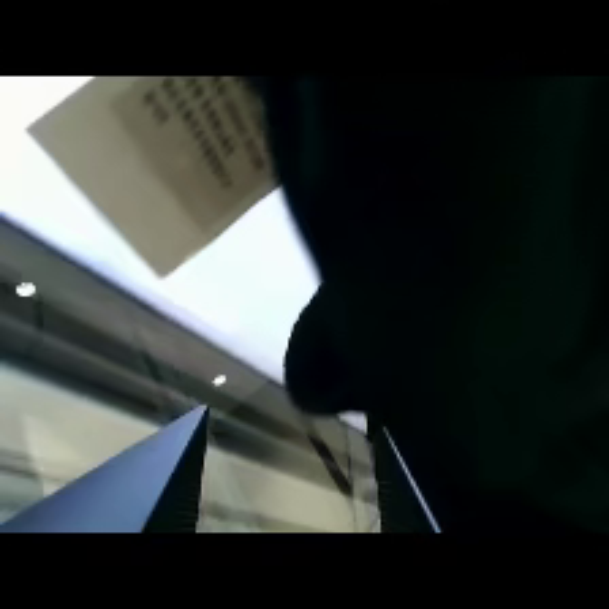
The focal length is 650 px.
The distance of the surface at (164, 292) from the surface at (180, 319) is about 0.5 inches.
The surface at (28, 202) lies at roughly 5.7 inches from the camera.
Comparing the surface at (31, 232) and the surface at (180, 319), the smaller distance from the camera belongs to the surface at (31, 232).
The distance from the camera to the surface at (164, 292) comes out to 7.1 inches.
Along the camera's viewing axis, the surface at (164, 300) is 7.2 inches out.
